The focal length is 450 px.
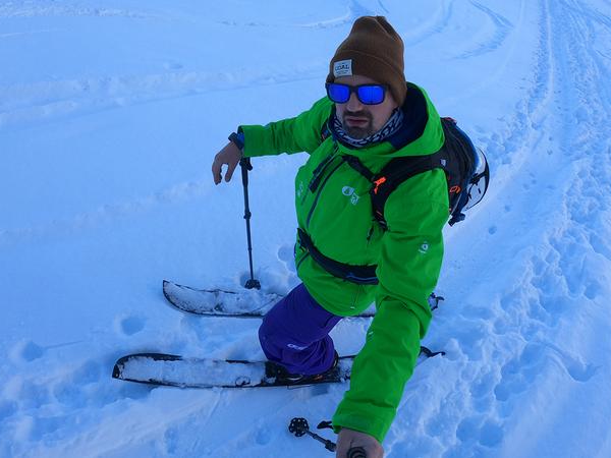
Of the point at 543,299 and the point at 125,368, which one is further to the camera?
the point at 543,299

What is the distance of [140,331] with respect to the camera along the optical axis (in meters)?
2.92

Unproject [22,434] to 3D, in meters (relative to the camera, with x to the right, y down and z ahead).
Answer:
(-1.42, 1.04, 2.40)

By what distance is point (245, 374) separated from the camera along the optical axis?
2752mm

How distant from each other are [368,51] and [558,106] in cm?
635

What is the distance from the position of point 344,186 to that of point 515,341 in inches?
81.0

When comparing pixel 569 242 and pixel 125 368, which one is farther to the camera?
pixel 569 242

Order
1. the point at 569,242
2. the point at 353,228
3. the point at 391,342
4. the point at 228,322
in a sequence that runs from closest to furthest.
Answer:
the point at 391,342
the point at 353,228
the point at 228,322
the point at 569,242

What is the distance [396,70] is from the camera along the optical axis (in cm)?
162

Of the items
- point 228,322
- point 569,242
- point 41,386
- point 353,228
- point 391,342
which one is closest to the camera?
point 391,342

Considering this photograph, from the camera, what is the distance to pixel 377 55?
1587 millimetres

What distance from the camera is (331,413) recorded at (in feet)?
8.93

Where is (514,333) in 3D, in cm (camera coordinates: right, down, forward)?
(149, 74, 309)

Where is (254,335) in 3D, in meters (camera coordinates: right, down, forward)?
(-0.34, 0.71, 3.02)

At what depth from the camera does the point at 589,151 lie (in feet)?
18.0

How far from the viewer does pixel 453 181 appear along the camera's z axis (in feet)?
5.51

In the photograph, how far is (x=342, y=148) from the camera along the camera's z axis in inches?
67.8

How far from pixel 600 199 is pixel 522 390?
284cm

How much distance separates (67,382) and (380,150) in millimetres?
2228

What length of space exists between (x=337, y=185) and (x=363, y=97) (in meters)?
0.37

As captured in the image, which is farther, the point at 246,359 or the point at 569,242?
the point at 569,242

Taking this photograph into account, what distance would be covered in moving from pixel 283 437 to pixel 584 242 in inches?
124

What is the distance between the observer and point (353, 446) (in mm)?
1277
